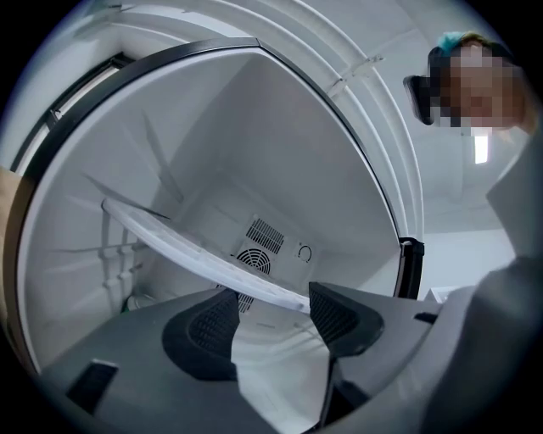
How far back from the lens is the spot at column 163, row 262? The spot at column 163, row 262 has a depth from the camera of 6.6 inches.
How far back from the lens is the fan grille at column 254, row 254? The fan grille at column 254, row 254 has a depth from the camera of 9.6 inches.
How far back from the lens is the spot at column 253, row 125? The spot at column 253, row 125 has a depth from the camera of 4.7 inches.
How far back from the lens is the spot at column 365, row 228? The spot at column 365, row 228 has a depth from the camera of 7.3 inches.
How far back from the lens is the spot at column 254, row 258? The spot at column 254, row 258 has a depth from the camera of 9.6 inches.
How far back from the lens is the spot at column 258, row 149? The spot at column 258, row 149 has a depth from the camera of 5.9 inches.
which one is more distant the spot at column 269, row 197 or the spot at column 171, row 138 Of the spot at column 269, row 197 and the spot at column 171, row 138, the one sitting further away is the spot at column 269, row 197.
